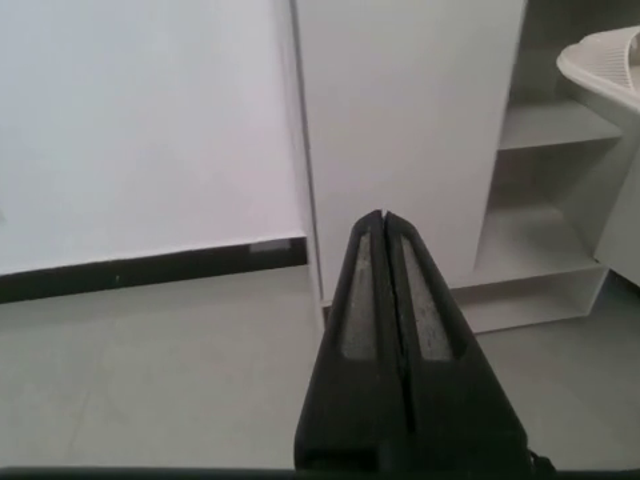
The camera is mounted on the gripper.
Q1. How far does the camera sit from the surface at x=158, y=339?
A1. Looks like 754 millimeters.

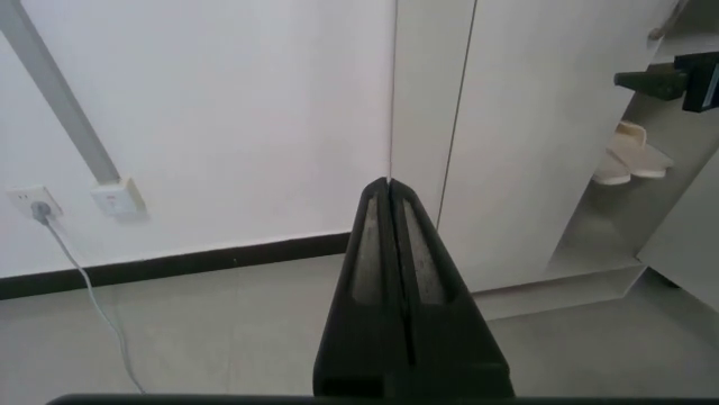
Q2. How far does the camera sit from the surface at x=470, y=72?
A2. Looks like 377 millimeters.

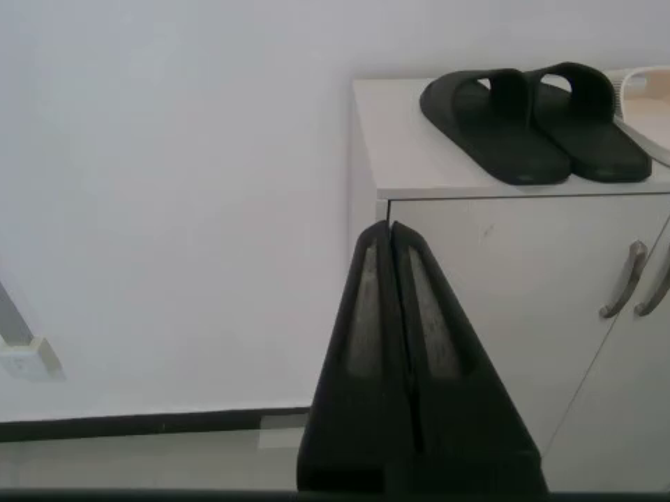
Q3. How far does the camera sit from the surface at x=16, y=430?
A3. Looks like 869 millimeters.

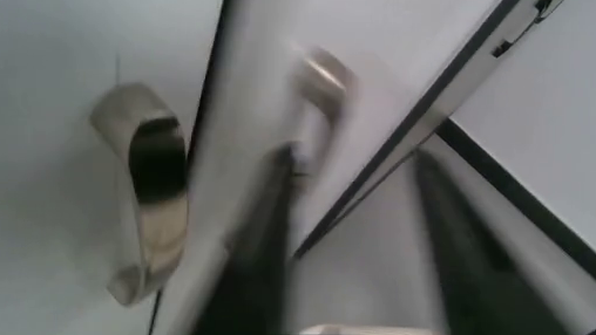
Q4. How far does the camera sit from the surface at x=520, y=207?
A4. Looks like 880 millimeters.

